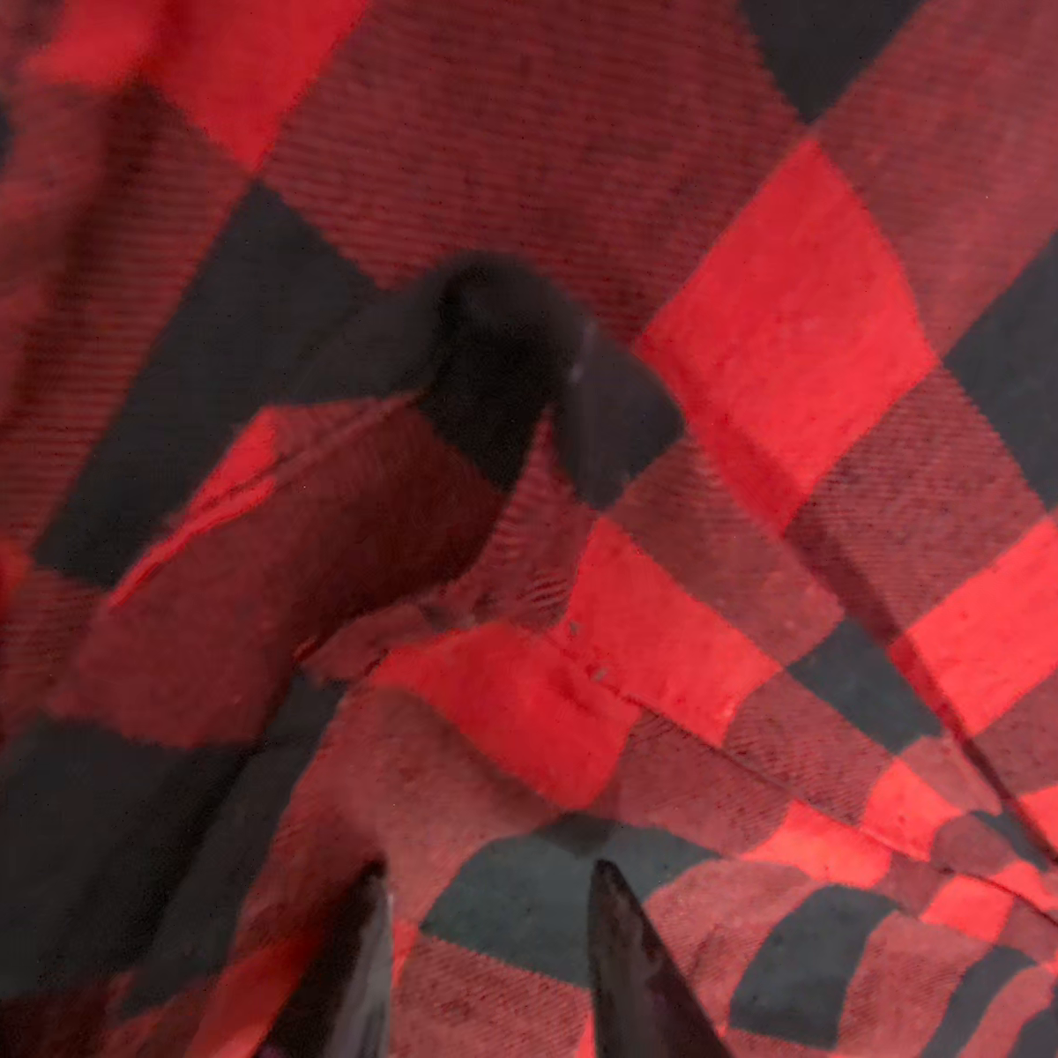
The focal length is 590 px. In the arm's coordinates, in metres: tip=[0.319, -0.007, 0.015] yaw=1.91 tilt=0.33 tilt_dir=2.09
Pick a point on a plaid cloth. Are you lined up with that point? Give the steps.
Plaid cloth: at (702, 468)
Spot straight below the gripper: (489, 895)
Offset right in the picture ≈ 0.029 m
Offset up in the picture ≈ 0.063 m
Picture right, in the arm's axes = (cos(yaw), sin(yaw)) = (cos(1.91), sin(1.91)) = (-0.333, 0.943)
Picture up, in the arm's axes = (-sin(yaw), cos(yaw)) = (-0.943, -0.333)
Move = offset right × picture right + offset up × picture up = 0.029 × (-0.333, 0.943) + 0.063 × (-0.943, -0.333) = (-0.069, 0.006) m
Goal = tip + move = (0.319, -0.007) + (-0.069, 0.006) = (0.250, -0.001) m
Length of the move = √((-0.069)² + 0.006²) = 0.069 m
Lined up (within 0.02 m)? 0.069 ≥ 0.02, so no
